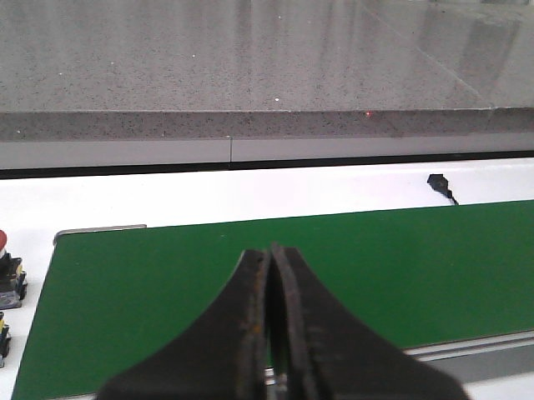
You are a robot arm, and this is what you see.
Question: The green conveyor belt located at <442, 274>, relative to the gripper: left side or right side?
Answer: right

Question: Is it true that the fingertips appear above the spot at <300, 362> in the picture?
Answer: yes

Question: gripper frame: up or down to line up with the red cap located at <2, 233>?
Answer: down

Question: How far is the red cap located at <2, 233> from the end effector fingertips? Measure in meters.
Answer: 0.338

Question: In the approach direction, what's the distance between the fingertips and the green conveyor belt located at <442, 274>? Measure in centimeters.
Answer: 21.9

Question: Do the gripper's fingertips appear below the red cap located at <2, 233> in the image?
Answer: yes

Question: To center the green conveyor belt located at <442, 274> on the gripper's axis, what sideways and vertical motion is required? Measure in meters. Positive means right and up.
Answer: [0.160, -0.135]

